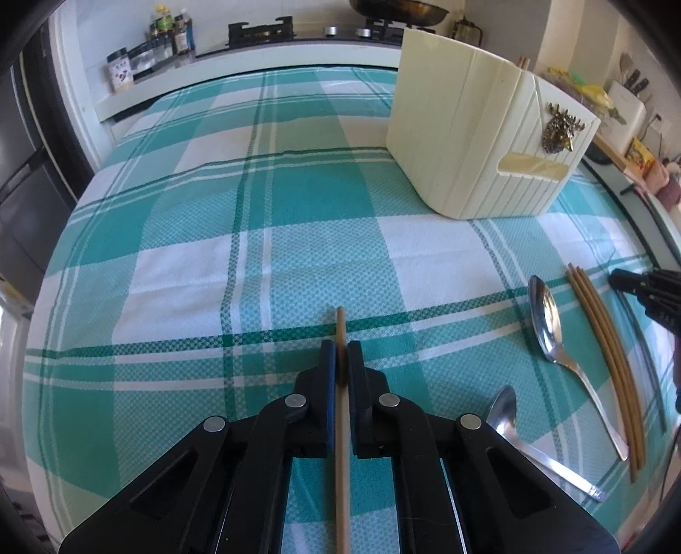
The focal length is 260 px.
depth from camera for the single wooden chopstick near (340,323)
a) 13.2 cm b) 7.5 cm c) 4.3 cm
a
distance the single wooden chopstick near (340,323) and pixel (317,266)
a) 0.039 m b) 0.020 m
a
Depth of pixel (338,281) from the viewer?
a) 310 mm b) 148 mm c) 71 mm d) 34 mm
b
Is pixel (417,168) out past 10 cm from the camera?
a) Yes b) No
a
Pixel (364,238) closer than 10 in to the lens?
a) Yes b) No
a
